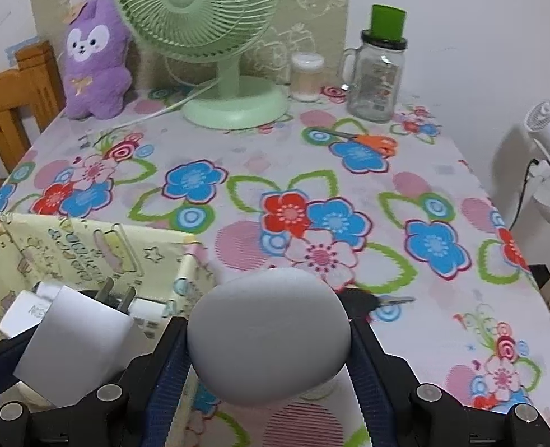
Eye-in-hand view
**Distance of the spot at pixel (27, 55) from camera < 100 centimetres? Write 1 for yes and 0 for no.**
1

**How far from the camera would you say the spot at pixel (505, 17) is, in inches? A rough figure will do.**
Somewhere near 19 inches.

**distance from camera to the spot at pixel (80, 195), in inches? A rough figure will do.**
Its depth is about 15 inches.

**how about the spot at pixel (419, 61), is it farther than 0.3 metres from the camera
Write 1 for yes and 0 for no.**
1

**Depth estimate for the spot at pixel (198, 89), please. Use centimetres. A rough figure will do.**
The depth is 55 centimetres.

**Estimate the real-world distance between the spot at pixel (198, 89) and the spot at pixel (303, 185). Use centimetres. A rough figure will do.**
Close to 28 centimetres.

